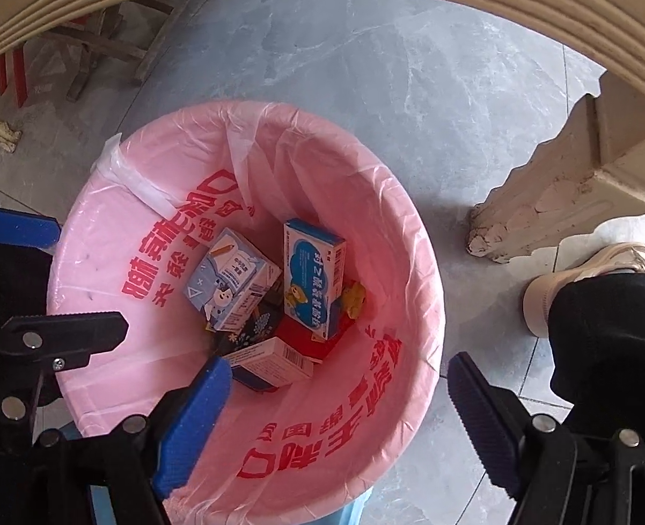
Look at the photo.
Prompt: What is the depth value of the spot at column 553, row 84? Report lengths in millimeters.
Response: I'd estimate 438 mm.

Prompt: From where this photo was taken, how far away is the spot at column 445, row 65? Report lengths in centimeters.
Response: Maybe 46 cm.

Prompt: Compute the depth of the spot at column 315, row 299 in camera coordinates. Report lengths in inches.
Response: The spot at column 315, row 299 sits about 12 in away.

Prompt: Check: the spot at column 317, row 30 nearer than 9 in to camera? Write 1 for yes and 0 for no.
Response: 0

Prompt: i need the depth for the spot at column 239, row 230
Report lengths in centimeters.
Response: It's roughly 33 cm from the lens.

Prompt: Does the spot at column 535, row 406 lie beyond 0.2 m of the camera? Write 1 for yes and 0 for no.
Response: 1

